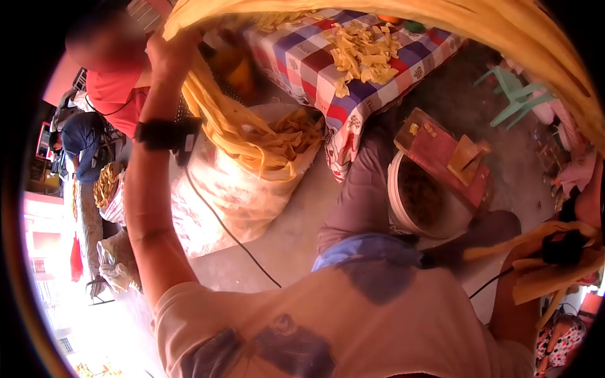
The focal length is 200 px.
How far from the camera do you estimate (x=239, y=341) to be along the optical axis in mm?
124

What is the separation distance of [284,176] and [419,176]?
1.755 feet

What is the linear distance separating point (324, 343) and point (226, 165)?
52.9 centimetres

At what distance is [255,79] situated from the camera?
0.80m

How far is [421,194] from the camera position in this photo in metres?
0.70

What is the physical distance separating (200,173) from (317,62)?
1.802ft

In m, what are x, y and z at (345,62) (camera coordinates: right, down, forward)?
(0.065, -0.370, 0.410)

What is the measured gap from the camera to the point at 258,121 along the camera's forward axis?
45.3cm

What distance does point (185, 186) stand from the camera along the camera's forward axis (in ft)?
2.22

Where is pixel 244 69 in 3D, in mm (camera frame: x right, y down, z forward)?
(-373, -657, 737)

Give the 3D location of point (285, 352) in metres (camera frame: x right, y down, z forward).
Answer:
(-0.030, 0.126, 0.125)

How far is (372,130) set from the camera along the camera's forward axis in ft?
1.83

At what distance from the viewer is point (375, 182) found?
53.2 centimetres

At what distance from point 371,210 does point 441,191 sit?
40.7cm

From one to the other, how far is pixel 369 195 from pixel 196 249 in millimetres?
782

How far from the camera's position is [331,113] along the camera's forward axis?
549mm

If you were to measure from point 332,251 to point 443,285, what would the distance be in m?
0.28

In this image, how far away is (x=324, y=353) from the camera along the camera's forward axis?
0.422 feet
